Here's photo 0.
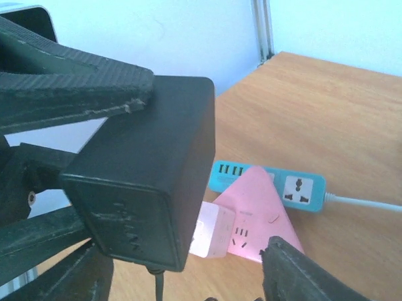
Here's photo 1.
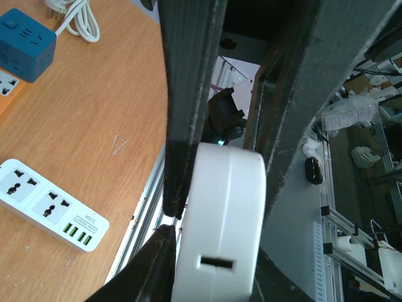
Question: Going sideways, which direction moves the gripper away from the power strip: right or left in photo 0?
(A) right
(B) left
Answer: B

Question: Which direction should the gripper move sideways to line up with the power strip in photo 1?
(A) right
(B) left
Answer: B

